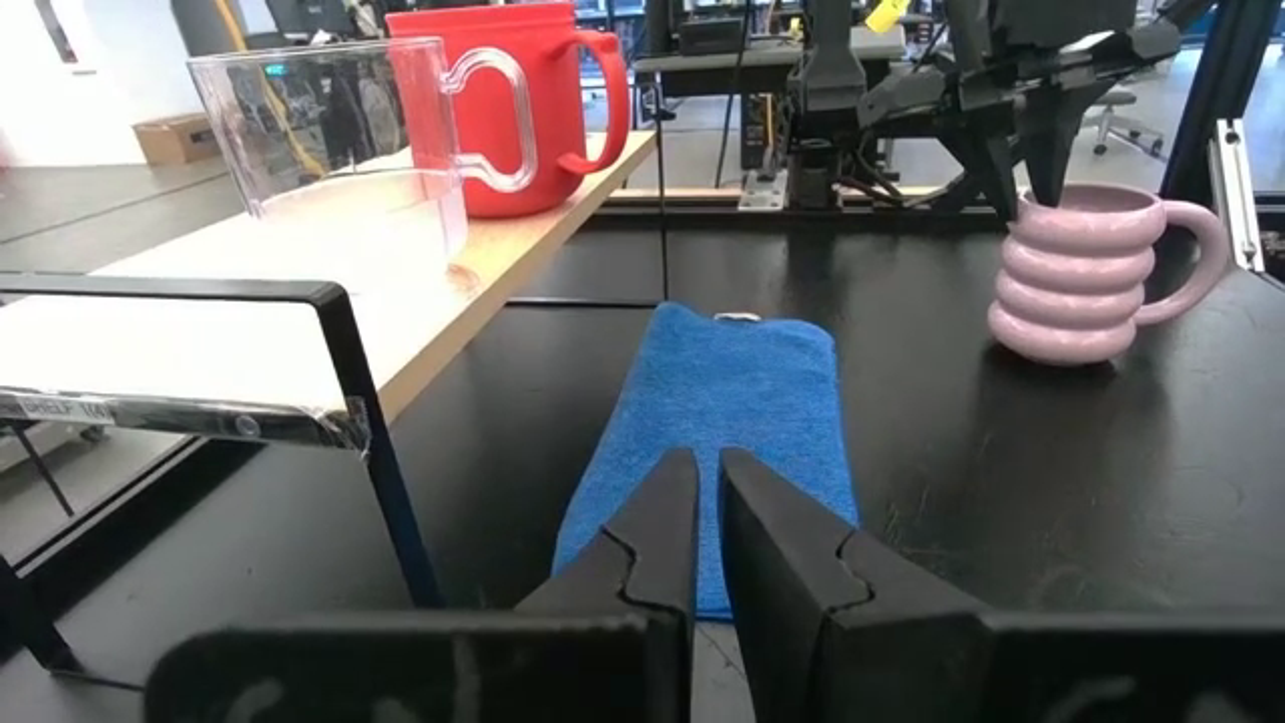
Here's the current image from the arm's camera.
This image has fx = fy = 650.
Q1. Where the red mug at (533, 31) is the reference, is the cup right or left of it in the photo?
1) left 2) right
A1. 1) left

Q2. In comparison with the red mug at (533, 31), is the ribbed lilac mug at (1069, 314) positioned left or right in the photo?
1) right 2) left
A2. 1) right

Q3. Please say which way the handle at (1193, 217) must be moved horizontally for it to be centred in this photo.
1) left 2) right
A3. 1) left

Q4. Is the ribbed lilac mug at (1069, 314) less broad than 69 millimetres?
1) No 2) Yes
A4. 1) No

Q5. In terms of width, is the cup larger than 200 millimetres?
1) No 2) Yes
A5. 1) No

